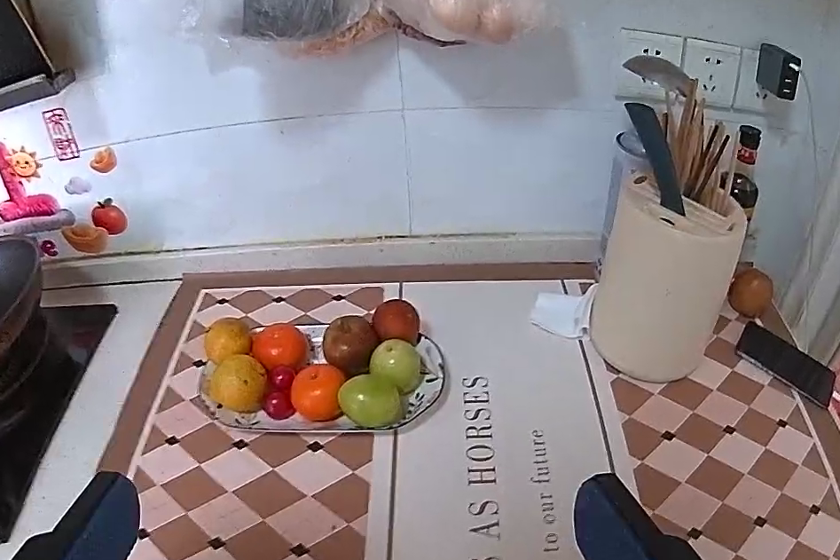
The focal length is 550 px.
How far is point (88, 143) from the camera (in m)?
0.679
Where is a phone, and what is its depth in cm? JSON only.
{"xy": [759, 346], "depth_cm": 58.1}
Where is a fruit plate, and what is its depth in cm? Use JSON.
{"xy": [435, 374], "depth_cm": 60.1}
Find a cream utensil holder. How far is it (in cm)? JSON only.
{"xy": [666, 274], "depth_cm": 49.0}
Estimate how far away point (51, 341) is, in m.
0.740
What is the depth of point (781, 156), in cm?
58.5
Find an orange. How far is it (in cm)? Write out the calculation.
Position in the image: (277, 346)
Edges: (251, 347), (309, 347)
Apparent span = 309 − 251 = 58 px
Actual span ≈ 6.6 cm
Depth = focal length × actual span / apparent span = 550 × 6.6 / 58 = 62.6 cm
